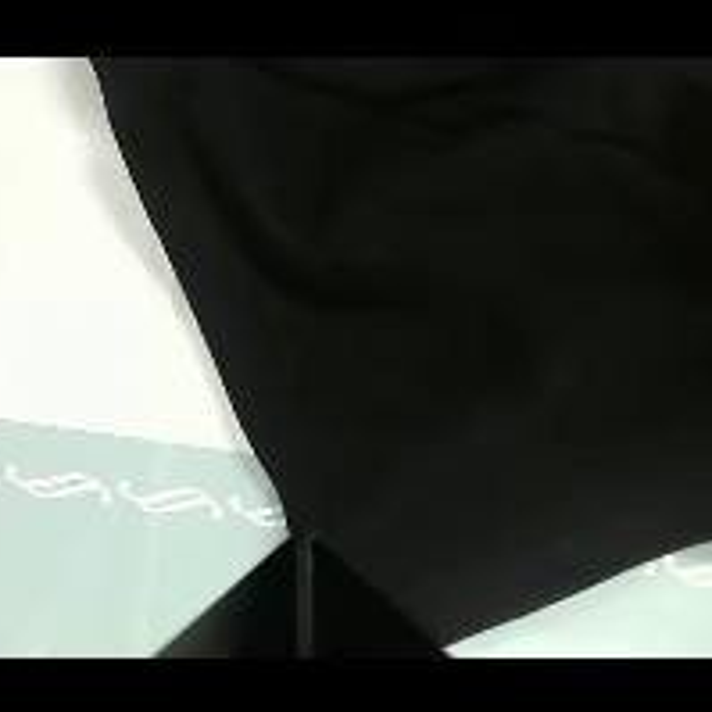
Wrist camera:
What's the distance from my viewpoint to the surface at column 105, row 388 in centimetres? Roughly is fine. Reply in plain English. -> The depth of the surface at column 105, row 388 is 25cm.
What's the depth to the surface at column 148, row 581 in centimetres? Roughly is fine. Reply in plain English. -> From the look of it, the surface at column 148, row 581 is 27cm from the camera.
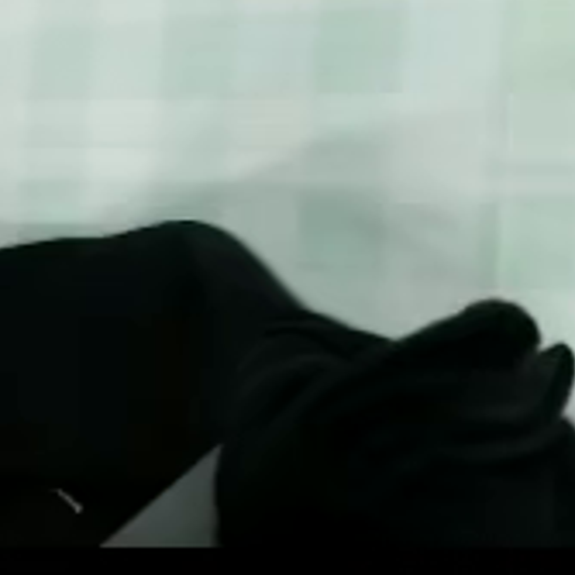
What's the distance from my viewpoint to the surface at column 490, row 46 in centimetres? Roughly is fine. Reply in plain English. -> The depth of the surface at column 490, row 46 is 34cm.
What's the depth to the surface at column 469, row 191 in centimetres? Roughly is fine. Reply in plain English. -> From the look of it, the surface at column 469, row 191 is 34cm from the camera.
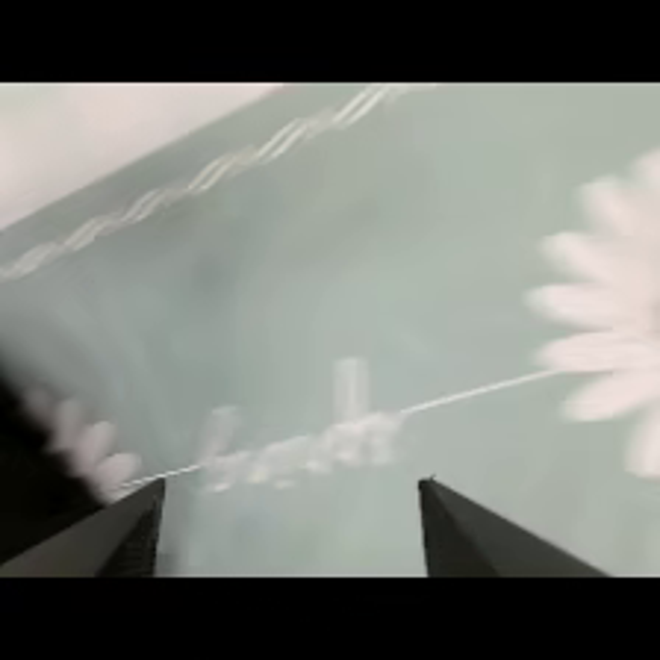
What's the distance from my viewpoint to the surface at column 137, row 467 in centimetres? Roughly is fine. Reply in plain English. -> The depth of the surface at column 137, row 467 is 34cm.
What's the depth to the surface at column 593, row 360 in centimetres? Roughly is fine. Reply in plain English. -> From the look of it, the surface at column 593, row 360 is 25cm from the camera.
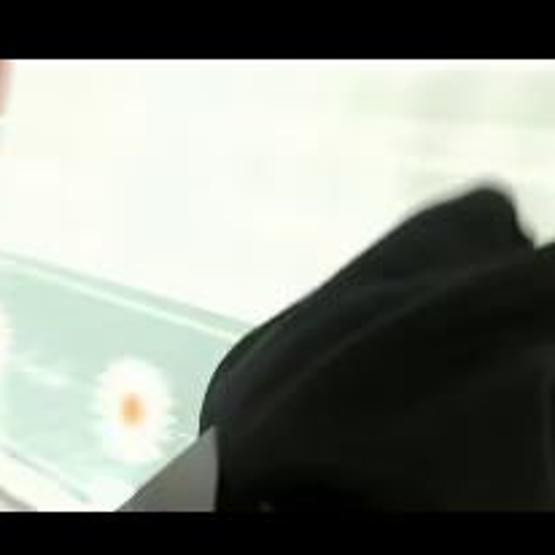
What's the distance from my viewpoint to the surface at column 276, row 305 in centimetres? Roughly is fine. Reply in plain English. -> The depth of the surface at column 276, row 305 is 57cm.
What's the depth to the surface at column 497, row 171 in centimetres? Roughly is fine. Reply in plain English. -> From the look of it, the surface at column 497, row 171 is 47cm from the camera.
